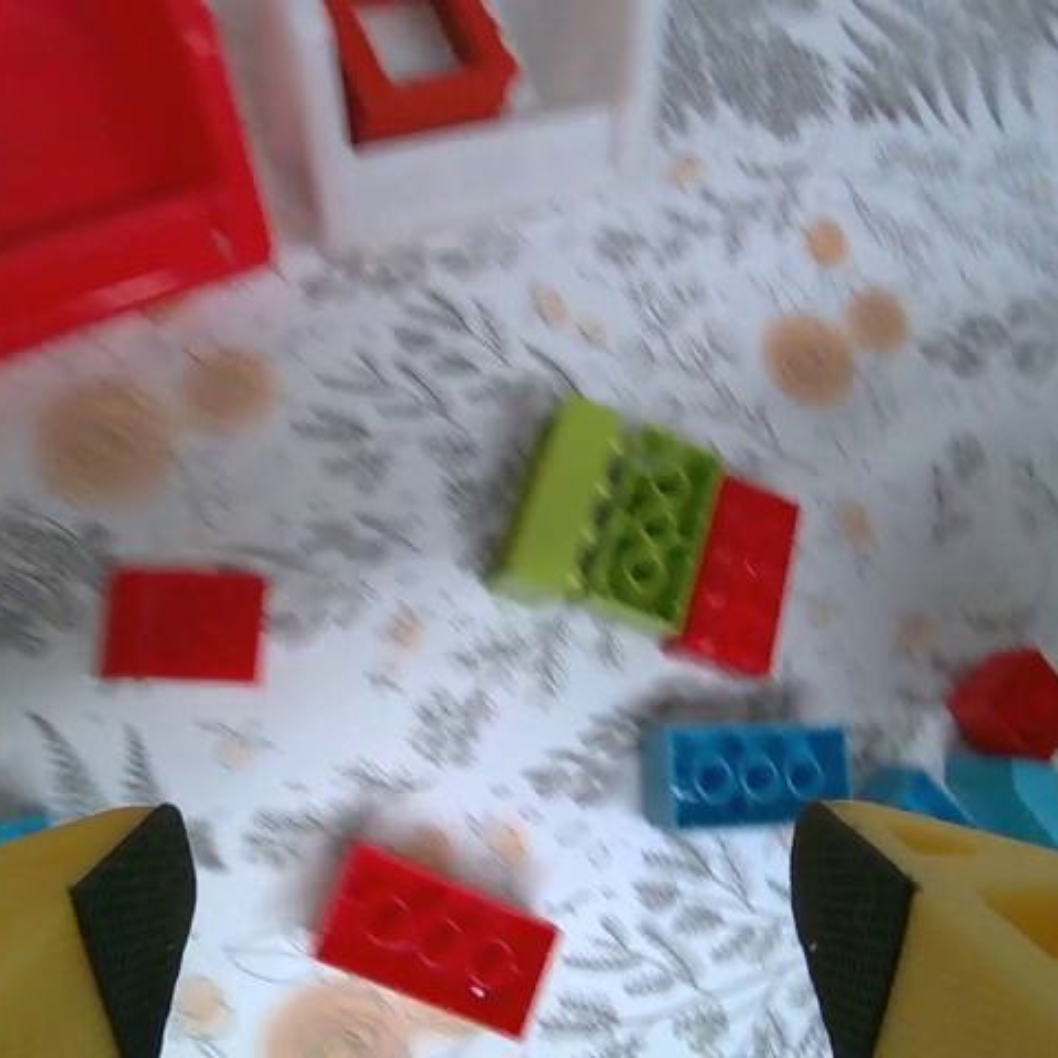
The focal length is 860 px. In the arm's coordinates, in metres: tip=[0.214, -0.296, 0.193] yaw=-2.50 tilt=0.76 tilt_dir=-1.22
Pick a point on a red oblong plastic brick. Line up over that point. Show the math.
Red oblong plastic brick: pixel (433, 940)
Where the gripper would land: (334, 795)
Gap right in the image ≈ 0.026 m
Gap up in the image ≈ -0.038 m
Image right, in the arm's axes = (cos(yaw), sin(yaw)) = (cos(-2.50), sin(-2.50)) = (-0.801, -0.598)
Image up, in the arm's axes = (-sin(yaw), cos(yaw)) = (0.598, -0.801)
Move = gap right · image right + gap up · image up = 0.026 · (-0.801, -0.598) + (-0.038) · (0.598, -0.801) = (-0.044, 0.015) m
New position = tip + move = (0.214, -0.296) + (-0.044, 0.015) = (0.170, -0.281) m
Length of the move = √((-0.044)² + 0.015²) = 0.046 m
Lined up already (within 0.02 m)? 0.046 ≥ 0.02, so no
